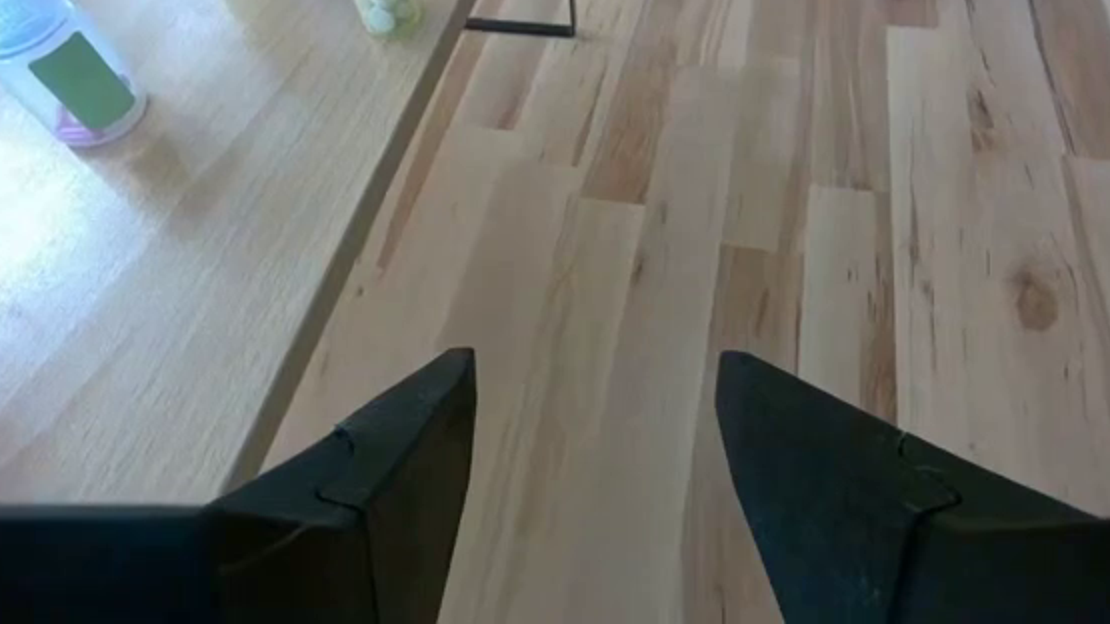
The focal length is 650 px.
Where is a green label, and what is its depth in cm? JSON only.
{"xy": [77, 75], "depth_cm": 20.7}
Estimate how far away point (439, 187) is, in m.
0.392
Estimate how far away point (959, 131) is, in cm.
37.4
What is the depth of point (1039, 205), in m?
0.343
